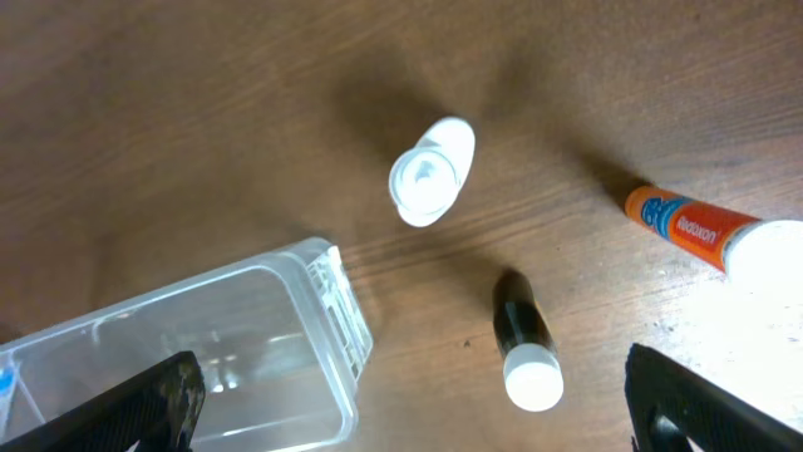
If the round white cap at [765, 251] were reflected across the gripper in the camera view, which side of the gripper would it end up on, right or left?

Left.

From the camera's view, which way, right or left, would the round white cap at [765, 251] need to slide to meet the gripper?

Left.

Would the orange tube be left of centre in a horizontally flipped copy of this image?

Yes.

